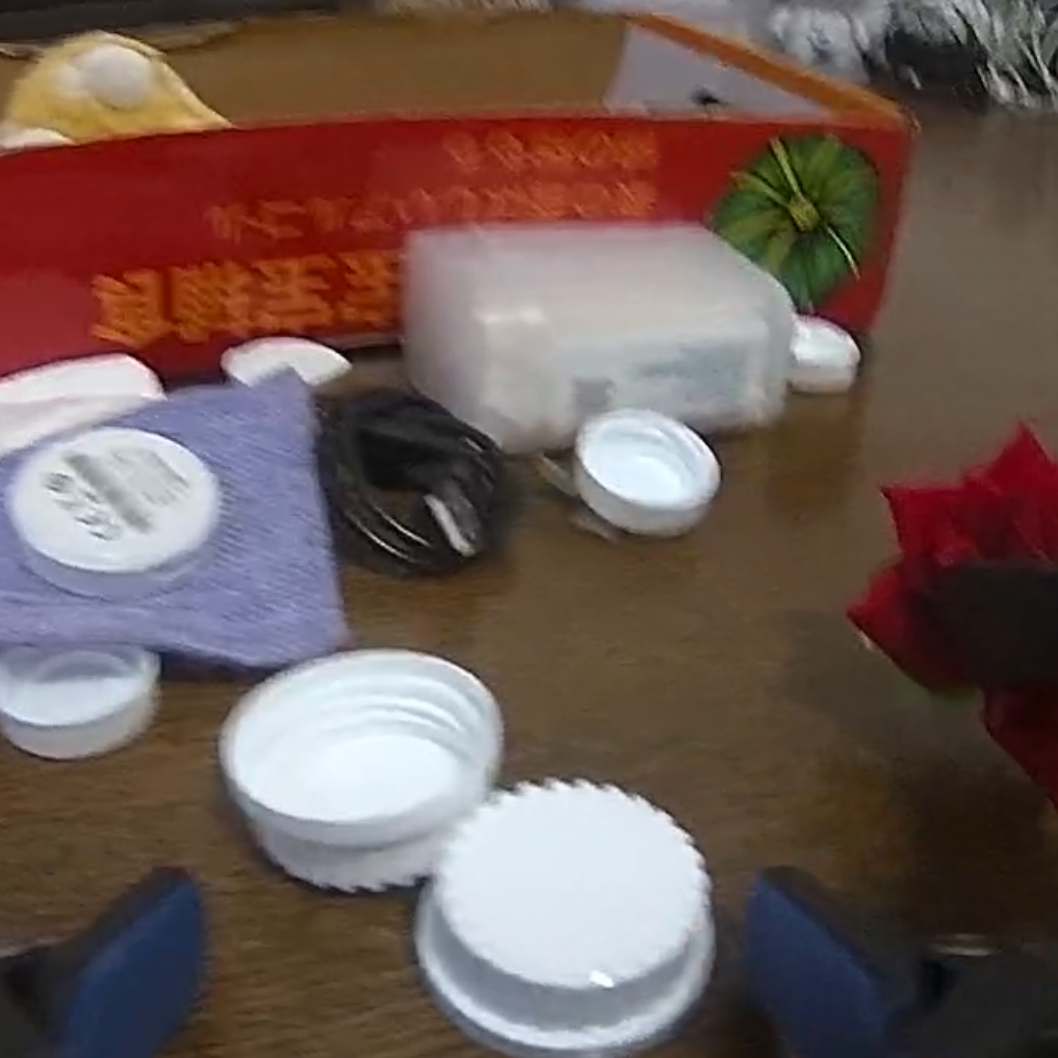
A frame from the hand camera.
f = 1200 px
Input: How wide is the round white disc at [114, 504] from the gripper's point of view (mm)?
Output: 40 millimeters
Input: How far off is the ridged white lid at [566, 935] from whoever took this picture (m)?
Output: 0.149 meters
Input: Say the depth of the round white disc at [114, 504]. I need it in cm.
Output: 21.6 centimeters
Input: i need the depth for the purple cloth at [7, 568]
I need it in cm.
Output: 21.0 centimeters
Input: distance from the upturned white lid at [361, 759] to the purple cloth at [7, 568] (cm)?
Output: 8.5 centimeters
